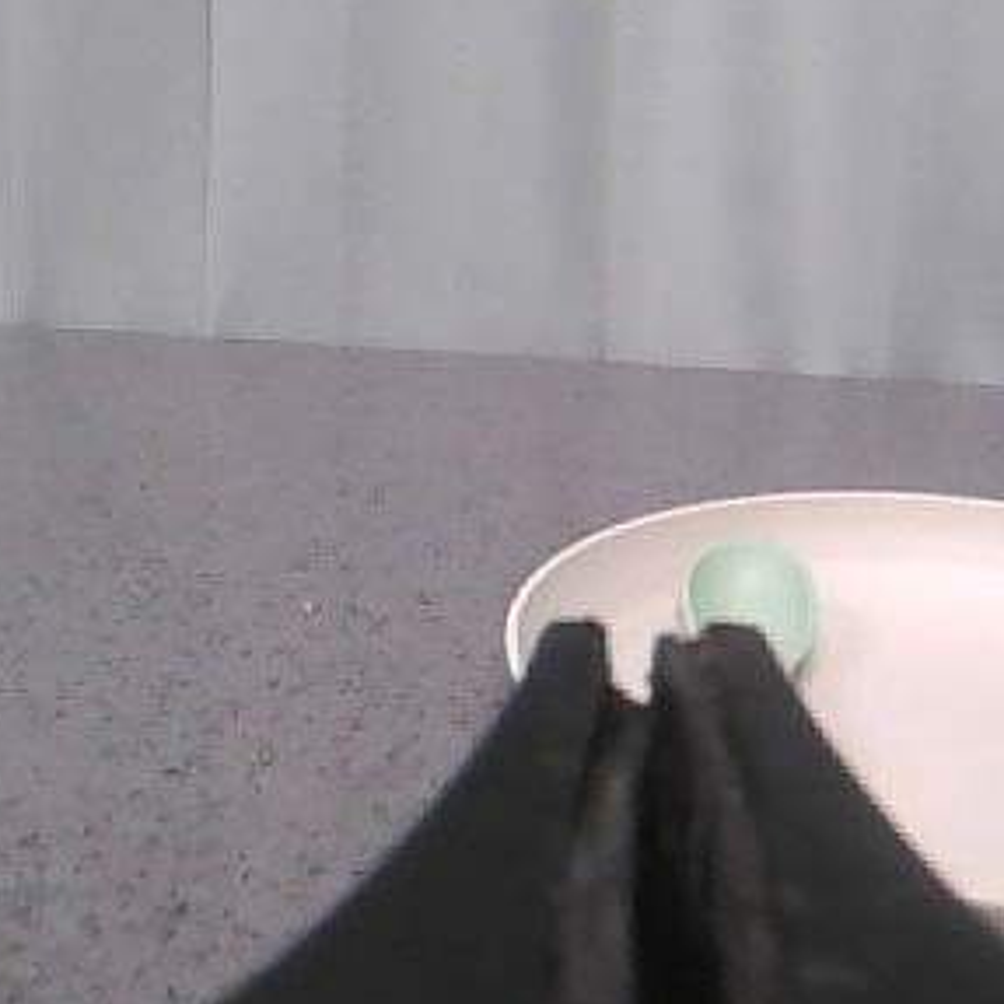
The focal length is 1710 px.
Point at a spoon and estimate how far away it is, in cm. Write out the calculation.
Position in the image: (753, 585)
Edge pixels: (691, 570), (817, 622)
Span in pixels = sqrt((817 - 691)^2 + (622 - 570)^2) = 136 px
Real span ≈ 3.6 cm
Distance = focal length * real span / span in pixels = 1710 * 3.6 / 136 = 45.3 cm
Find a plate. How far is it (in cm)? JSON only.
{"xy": [946, 690], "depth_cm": 43.8}
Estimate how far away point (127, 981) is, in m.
0.31
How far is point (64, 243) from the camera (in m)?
0.78
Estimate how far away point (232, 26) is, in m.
0.76
